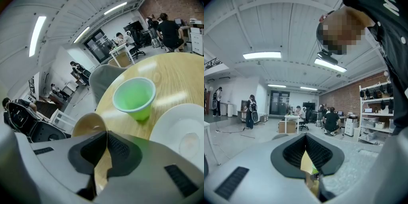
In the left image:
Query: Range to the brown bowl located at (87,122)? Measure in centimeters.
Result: 15.1 cm
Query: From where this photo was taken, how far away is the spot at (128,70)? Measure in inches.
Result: 11.0 in
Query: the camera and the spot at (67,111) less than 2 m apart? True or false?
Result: False
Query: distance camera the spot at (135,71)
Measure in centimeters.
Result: 24.0 cm
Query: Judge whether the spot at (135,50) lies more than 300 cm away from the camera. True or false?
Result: False
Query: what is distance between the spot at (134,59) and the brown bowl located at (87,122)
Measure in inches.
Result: 110.9 in
